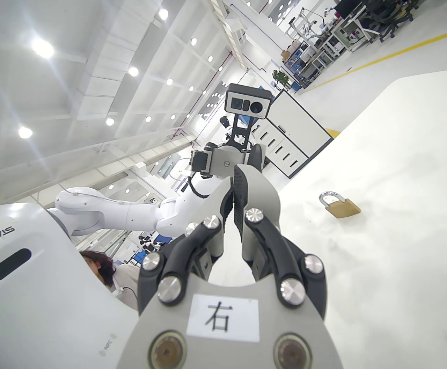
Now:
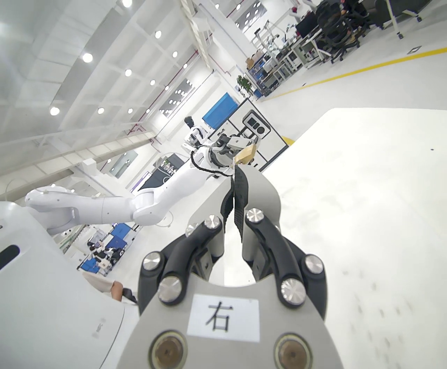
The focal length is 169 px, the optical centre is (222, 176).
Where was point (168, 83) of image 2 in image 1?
[205, 87]
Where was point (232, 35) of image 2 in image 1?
[265, 30]
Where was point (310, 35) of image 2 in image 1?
[353, 14]
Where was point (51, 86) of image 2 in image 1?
[105, 100]
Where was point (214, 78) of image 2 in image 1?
[249, 76]
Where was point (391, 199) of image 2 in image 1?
out of view
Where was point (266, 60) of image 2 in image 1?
[303, 49]
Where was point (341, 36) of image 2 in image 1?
[389, 10]
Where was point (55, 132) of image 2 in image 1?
[112, 140]
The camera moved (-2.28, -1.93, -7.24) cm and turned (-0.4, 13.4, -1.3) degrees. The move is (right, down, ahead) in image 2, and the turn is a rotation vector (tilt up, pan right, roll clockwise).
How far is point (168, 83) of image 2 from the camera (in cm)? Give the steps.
Match in image 1: (205, 87)
Lens distortion: small
Without the rotation = (205, 87) rotated by (0.4, -13.4, 1.3) degrees = (165, 80)
Shift in x = 165 - 168 = -3 px, too small to triangulate
Depth ≈ 597.3 cm
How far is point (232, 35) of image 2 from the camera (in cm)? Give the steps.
Match in image 1: (265, 30)
Lens distortion: too large to triangulate
Depth ≈ 474.3 cm
